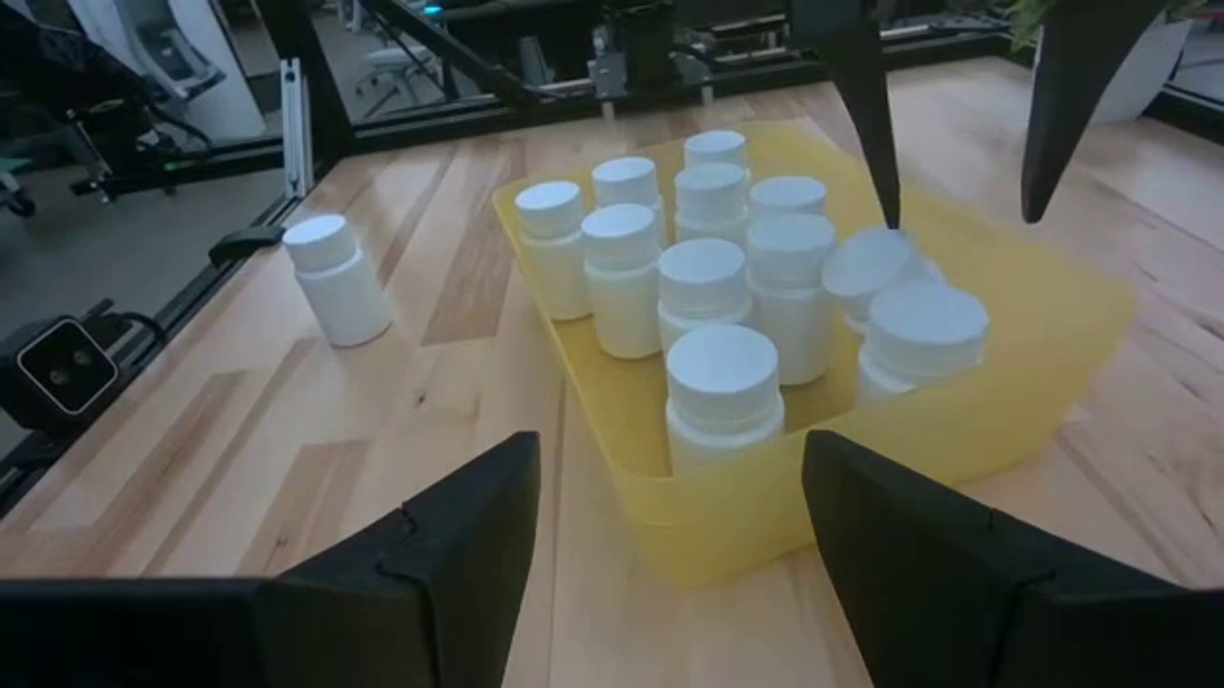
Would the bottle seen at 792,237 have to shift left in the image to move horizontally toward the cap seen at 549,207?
yes
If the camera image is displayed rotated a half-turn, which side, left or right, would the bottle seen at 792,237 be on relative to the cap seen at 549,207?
left
